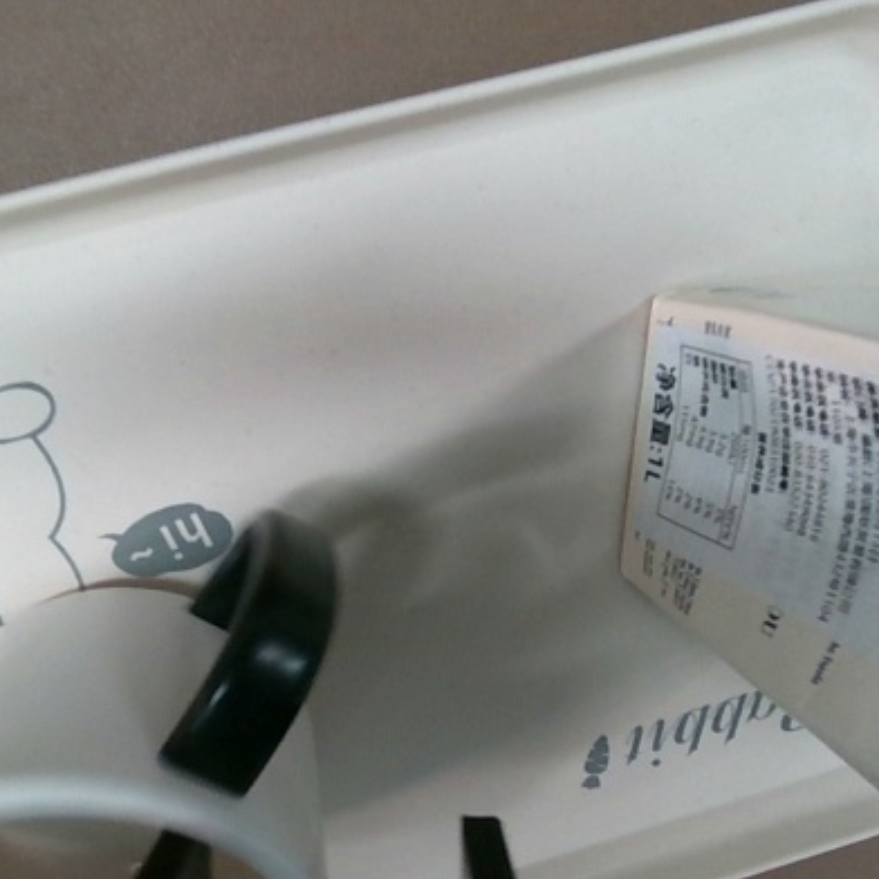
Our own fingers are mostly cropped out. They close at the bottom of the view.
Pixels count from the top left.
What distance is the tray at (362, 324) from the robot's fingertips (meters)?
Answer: 0.113 m
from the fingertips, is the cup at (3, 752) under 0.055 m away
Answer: Nope
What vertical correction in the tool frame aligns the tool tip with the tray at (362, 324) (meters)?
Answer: Up: 0.107 m
